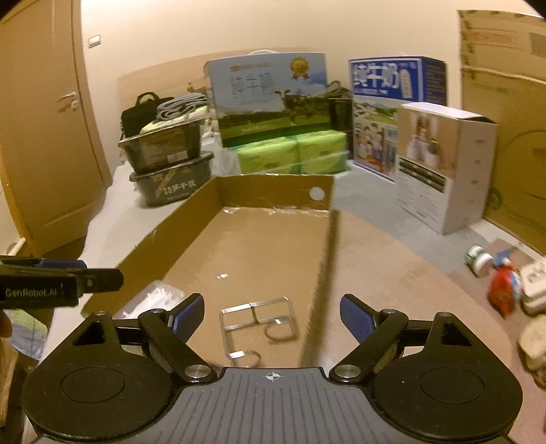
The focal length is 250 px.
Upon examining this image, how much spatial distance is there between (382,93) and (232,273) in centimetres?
45.9

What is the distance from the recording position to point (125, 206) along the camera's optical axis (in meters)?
0.577

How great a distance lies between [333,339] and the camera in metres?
0.220

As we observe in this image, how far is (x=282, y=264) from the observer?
1.048 ft

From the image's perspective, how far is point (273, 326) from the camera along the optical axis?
242mm

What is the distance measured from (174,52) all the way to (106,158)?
2.654 ft

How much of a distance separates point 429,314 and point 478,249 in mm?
125

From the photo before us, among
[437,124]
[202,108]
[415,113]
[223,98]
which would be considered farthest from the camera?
[202,108]

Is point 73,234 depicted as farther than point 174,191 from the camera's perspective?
Yes

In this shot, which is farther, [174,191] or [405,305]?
[174,191]

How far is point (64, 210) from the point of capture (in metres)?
1.357

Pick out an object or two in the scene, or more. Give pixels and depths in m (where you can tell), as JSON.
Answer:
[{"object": "wire rack", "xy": [261, 323]}, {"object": "tape roll", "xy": [478, 258], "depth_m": 0.242}]

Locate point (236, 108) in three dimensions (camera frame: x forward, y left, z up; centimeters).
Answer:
(48.3, 7.6, 26.7)

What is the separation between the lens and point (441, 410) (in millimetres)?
36

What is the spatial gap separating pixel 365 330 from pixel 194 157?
536mm

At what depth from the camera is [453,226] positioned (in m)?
0.327

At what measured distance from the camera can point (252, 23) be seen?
127.7 cm

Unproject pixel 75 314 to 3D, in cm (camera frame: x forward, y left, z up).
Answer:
(26.9, 28.0, -11.1)
